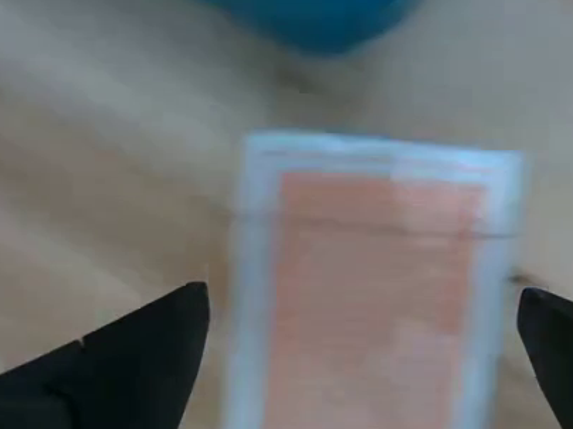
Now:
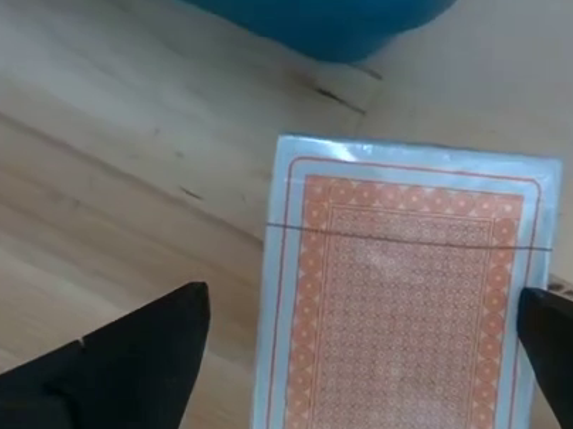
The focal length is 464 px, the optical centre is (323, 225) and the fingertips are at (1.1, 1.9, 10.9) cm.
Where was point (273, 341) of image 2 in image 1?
[250, 321]
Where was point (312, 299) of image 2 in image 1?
[282, 287]
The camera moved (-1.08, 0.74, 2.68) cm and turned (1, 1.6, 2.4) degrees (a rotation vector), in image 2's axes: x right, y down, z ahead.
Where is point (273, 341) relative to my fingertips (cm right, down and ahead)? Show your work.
Same point in image 1: (250, 321)
Lens distortion: small
Without the rotation = (250, 321) rotated by (-1, -1.6, -2.4) degrees = (241, 333)
Disparity in x = 241 - 273 = -32 px
Pixels from centre = 241 - 323 = -82 px
Depth = (focal length × move right - pixels from centre × move ahead) / disparity = (464 × (-1.08) - (-82) × 2.68) / (-32) = (-501.12 - (-219.76)) / (-32) = -281.36 / (-32) = 8.8 cm
Right of the camera = (x - centre x) × depth / focal length = (273 - 323) × 8.8 / 464 = -0.9 cm
Down from the camera = (y - centre y) × depth / focal length = (341 - 225) × 8.8 / 464 = 2.2 cm
Offset = (right, down, depth) - fingertips = (-0.9, 2.2, 8.8) - (1.1, 1.9, 10.9) = (-2.0, 0.3, -2.1) cm
Between the fingers? maybe
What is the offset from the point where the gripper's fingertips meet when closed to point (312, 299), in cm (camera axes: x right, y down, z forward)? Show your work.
Same point in image 1: (282, 287)
Lens distortion: small
Without the rotation = (282, 287) rotated by (-1, -1.6, -2.4) degrees = (272, 297)
Disparity in x = 272 - 312 = -40 px
Pixels from centre = 272 - 323 = -51 px
Depth = (focal length × move right - pixels from centre × move ahead) / disparity = (464 × (-1.08) - (-51) × 2.68) / (-40) = (-501.12 - (-136.68)) / (-40) = -364.44 / (-40) = 9.1 cm
Right of the camera = (x - centre x) × depth / focal length = (312 - 323) × 9.1 / 464 = -0.2 cm
Down from the camera = (y - centre y) × depth / focal length = (299 - 225) × 9.1 / 464 = 1.5 cm
Offset = (right, down, depth) - fingertips = (-0.2, 1.5, 9.1) - (1.1, 1.9, 10.9) = (-1.3, -0.4, -1.8) cm
Between the fingers? maybe
